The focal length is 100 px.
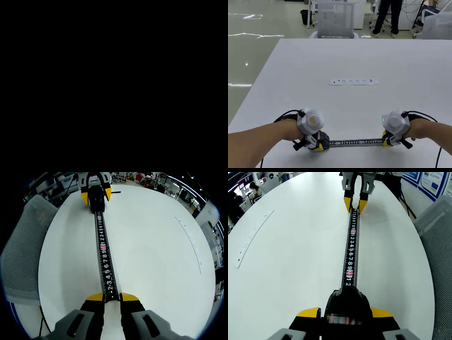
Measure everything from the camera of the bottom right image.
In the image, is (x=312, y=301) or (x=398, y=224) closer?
(x=312, y=301)

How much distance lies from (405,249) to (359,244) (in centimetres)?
11.9

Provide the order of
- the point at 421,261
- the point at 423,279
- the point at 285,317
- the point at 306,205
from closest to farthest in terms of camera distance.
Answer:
the point at 285,317, the point at 423,279, the point at 421,261, the point at 306,205

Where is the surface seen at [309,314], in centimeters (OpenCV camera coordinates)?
(-3.3, 5.8, 8.0)

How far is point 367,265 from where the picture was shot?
0.579 ft

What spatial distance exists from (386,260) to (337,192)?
0.377m

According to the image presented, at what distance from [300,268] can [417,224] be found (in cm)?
38.0

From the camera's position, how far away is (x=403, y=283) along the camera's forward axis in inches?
6.00

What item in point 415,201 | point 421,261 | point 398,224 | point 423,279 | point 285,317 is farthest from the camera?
point 415,201

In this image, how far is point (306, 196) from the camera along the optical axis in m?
0.377

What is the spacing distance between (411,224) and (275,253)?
420 millimetres

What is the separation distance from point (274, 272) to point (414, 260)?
0.318 metres

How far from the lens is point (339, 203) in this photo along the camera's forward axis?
0.308 metres

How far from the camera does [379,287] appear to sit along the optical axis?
0.152 metres

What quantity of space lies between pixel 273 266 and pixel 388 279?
0.243 metres

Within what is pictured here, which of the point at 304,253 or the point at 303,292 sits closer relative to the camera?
the point at 303,292

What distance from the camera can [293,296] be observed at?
14.8 centimetres

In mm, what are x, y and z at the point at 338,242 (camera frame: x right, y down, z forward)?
(-3, -29, 208)

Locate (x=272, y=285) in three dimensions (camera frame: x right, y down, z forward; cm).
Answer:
(-14.3, 5.6, 16.0)

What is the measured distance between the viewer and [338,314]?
0.222 feet

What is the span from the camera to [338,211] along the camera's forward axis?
27.6 centimetres

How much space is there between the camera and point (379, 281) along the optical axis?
6.23 inches

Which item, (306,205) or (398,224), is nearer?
(398,224)
